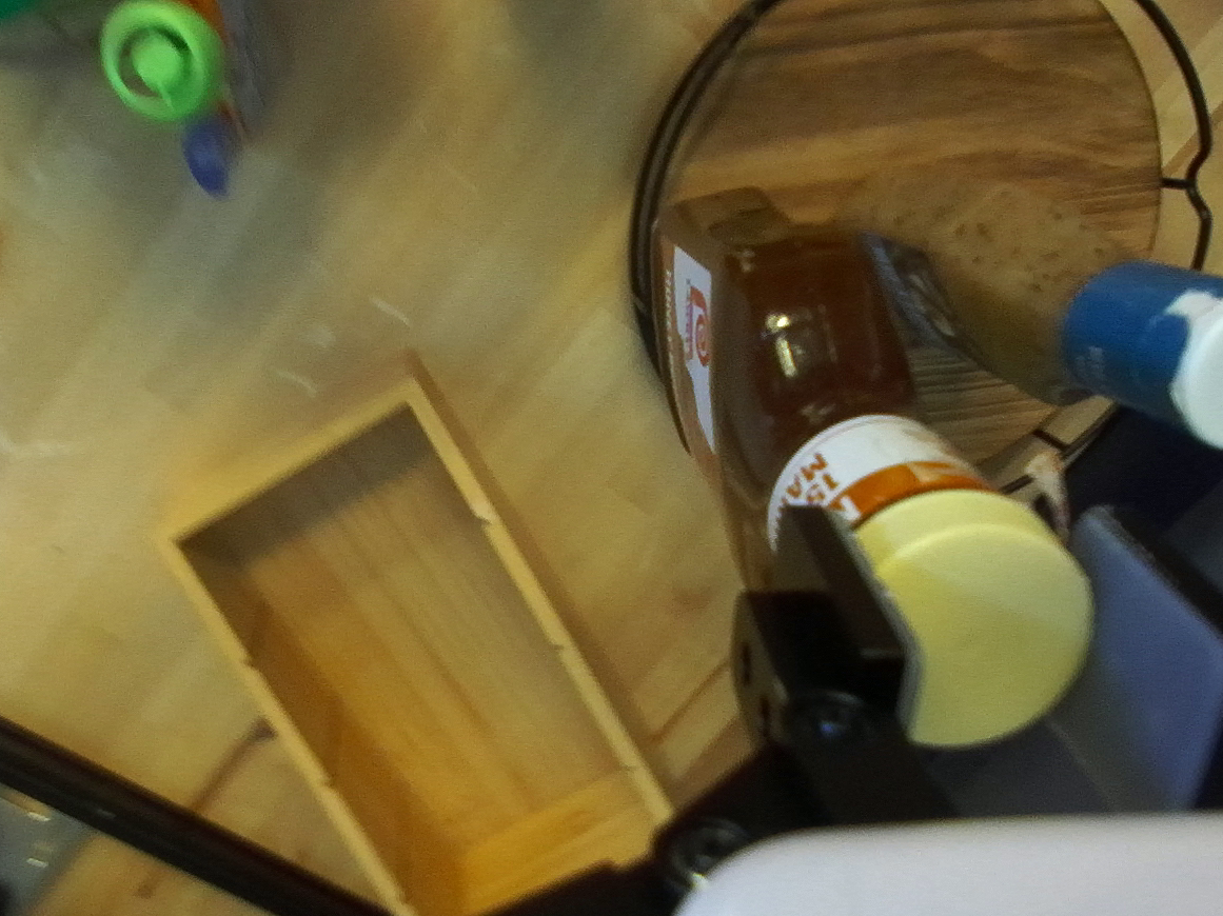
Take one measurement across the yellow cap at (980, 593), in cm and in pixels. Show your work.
Physical size ≈ 3.5 cm
Endpoints: (953, 489), (1016, 730)
Size in the image = √((1016 - 953)² + (730 - 489)²) = 249 px
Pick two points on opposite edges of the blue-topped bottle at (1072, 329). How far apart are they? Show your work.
Physical size ≈ 5.1 cm
Endpoints: (1046, 401), (1107, 236)
Size in the image = √((1107 - 1046)² + (401 - 236)²) = 176 px
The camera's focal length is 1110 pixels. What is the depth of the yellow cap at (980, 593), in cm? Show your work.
Depth = focal length · physical size / size in the image = 1110 · 3.5 / 249 = 15.6 cm
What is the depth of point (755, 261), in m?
0.21
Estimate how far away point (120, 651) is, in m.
0.53
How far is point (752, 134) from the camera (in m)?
0.45
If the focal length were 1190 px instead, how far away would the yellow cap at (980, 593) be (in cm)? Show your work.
Depth = focal length · physical size / size in the image = 1190 · 3.5 / 249 = 16.7 cm
